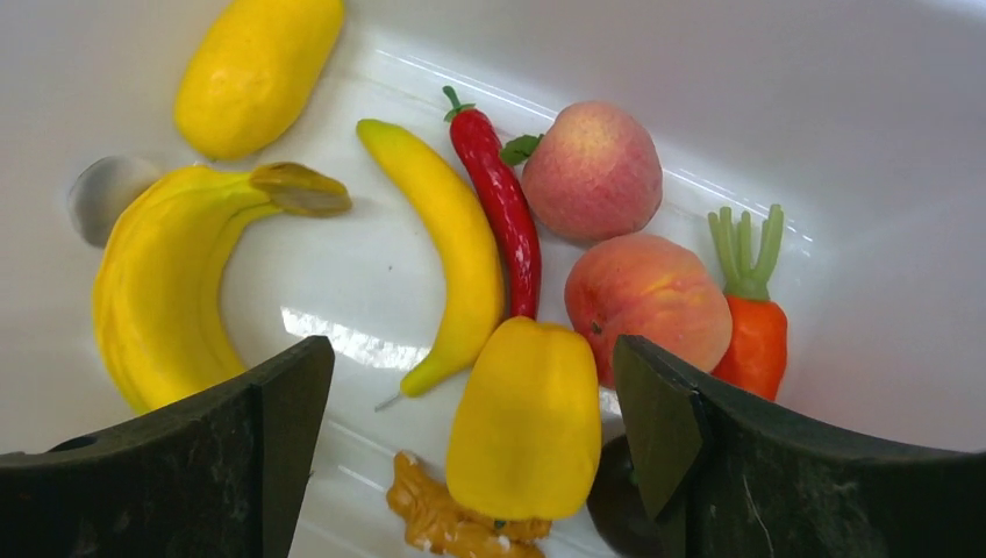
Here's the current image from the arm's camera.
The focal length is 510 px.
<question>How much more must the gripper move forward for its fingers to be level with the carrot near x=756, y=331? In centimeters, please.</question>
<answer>5.6 cm</answer>
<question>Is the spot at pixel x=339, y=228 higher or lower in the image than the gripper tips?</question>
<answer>higher</answer>
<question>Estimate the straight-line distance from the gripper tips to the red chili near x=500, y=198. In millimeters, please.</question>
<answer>133 mm</answer>
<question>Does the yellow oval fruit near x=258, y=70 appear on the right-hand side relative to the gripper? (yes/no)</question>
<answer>no</answer>
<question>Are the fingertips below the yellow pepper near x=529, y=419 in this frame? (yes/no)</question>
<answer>no</answer>
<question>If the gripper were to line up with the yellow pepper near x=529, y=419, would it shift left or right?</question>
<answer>right</answer>
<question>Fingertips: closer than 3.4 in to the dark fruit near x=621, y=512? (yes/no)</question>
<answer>no</answer>
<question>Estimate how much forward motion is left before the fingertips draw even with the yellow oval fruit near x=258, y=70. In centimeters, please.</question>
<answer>17.8 cm</answer>
